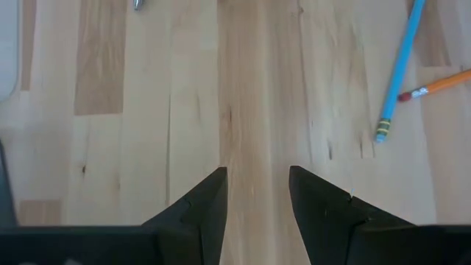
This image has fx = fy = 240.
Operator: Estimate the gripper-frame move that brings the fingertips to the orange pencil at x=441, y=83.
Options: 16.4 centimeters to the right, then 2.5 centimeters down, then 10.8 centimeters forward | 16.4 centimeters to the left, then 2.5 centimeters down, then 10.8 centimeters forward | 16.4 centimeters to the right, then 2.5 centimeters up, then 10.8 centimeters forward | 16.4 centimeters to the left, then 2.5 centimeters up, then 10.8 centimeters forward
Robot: 16.4 centimeters to the right, then 2.5 centimeters up, then 10.8 centimeters forward
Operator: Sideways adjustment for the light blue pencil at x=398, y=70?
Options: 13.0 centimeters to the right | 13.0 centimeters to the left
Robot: 13.0 centimeters to the right
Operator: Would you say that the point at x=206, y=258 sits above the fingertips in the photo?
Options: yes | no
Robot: no
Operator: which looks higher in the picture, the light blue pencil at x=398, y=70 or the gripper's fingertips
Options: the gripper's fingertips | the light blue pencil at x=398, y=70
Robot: the light blue pencil at x=398, y=70
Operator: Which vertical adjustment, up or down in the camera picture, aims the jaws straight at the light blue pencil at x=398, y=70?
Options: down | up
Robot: up
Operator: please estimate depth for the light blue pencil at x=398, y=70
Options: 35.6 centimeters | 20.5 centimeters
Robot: 20.5 centimeters
